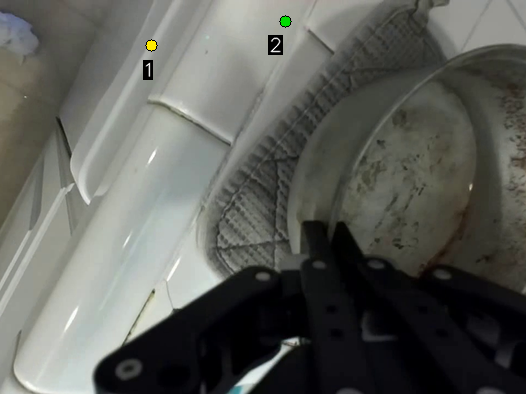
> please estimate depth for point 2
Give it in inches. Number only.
8.1
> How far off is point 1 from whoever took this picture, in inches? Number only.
10.7
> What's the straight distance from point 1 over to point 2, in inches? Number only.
4.3
